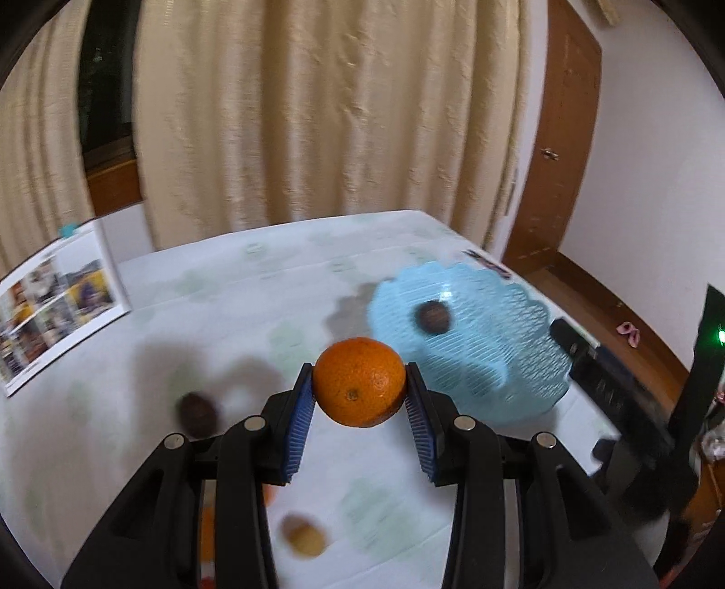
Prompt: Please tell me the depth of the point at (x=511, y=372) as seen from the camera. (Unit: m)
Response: 0.266 meters

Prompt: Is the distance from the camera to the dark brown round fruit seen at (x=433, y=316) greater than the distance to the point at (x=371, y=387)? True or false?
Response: True

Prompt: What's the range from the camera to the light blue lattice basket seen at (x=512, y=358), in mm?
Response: 279 millimeters

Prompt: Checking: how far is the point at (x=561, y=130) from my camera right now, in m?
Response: 1.125 meters

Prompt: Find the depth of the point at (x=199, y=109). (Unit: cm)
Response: 41.8 centimeters

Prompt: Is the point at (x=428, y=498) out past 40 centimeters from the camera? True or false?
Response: False

